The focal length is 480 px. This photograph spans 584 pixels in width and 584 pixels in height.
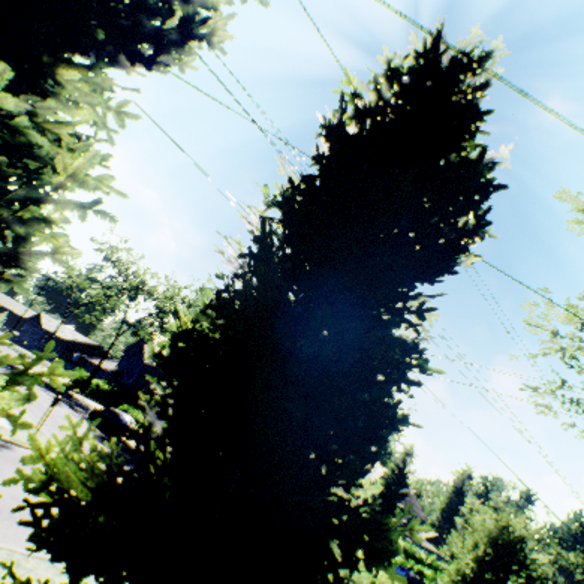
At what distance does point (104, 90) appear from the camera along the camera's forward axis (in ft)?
15.0

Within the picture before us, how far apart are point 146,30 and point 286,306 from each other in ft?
13.1

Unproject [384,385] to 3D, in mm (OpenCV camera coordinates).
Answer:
(1109, 1132, 5842)

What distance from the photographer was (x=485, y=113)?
765 cm

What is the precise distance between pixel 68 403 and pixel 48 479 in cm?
3634

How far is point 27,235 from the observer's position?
401 centimetres

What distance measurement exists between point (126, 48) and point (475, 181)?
20.5ft

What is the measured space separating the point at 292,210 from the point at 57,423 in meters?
24.8

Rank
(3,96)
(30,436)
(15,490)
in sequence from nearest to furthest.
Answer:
(3,96)
(30,436)
(15,490)

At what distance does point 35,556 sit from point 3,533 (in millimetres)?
1087

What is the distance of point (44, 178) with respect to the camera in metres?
3.68

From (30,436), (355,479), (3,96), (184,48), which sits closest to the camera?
(3,96)

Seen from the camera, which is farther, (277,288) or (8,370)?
(8,370)

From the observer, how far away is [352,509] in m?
6.05

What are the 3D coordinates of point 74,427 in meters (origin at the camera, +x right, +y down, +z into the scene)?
(-3.32, 2.05, 7.18)

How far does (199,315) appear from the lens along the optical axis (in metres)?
8.04

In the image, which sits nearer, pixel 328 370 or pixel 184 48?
pixel 184 48

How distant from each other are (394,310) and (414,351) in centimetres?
73

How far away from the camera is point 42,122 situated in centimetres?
415

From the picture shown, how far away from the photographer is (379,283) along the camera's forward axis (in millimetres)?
7288

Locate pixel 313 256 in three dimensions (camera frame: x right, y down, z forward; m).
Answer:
(0.34, -0.57, 7.75)

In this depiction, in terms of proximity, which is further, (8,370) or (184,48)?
(8,370)

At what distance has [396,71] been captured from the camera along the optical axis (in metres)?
8.01
